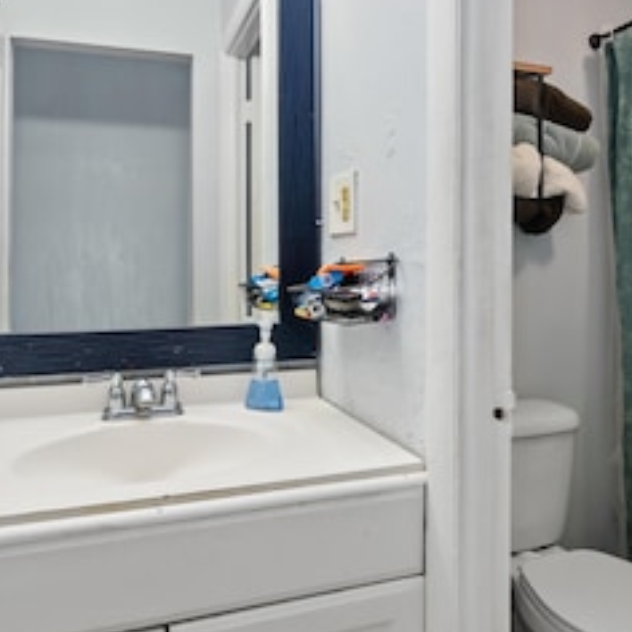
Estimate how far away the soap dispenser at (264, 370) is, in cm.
117.7
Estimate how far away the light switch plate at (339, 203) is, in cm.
113.0
